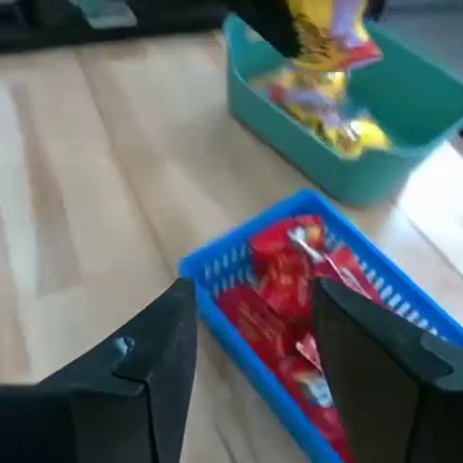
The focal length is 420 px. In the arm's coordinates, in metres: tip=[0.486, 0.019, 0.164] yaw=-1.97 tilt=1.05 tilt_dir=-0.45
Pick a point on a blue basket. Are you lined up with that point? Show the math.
Blue basket: at (217, 265)
Spot straight below the gripper: (216, 444)
Error right in the picture ≈ -0.004 m
Error up in the picture ≈ 0.091 m
Picture right, in the arm's axes = (cos(yaw), sin(yaw)) = (cos(-1.97), sin(-1.97)) = (-0.389, -0.921)
Picture up, in the arm's axes = (-sin(yaw), cos(yaw)) = (0.921, -0.389)
Move = error right × picture right + error up × picture up = -0.004 × (-0.389, -0.921) + 0.091 × (0.921, -0.389) = (0.085, -0.032) m
New position = tip + move = (0.486, 0.019) + (0.085, -0.032) = (0.571, -0.013) m
Length of the move = √(0.085² + (-0.032)²) = 0.091 m
Lined up (within 0.02 m)? 0.091 ≥ 0.02, so no
